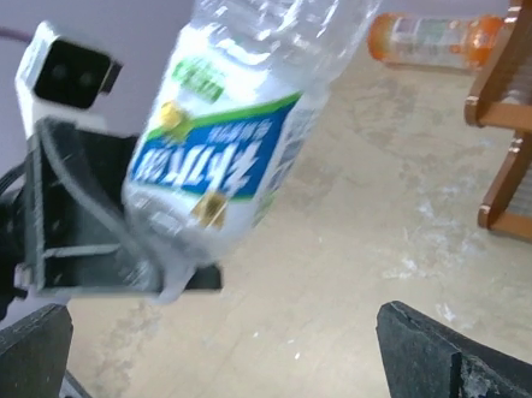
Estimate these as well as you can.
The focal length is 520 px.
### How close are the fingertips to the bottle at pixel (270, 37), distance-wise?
roughly 106 millimetres

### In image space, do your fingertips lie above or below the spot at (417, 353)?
above

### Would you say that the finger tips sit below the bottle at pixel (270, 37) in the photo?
yes

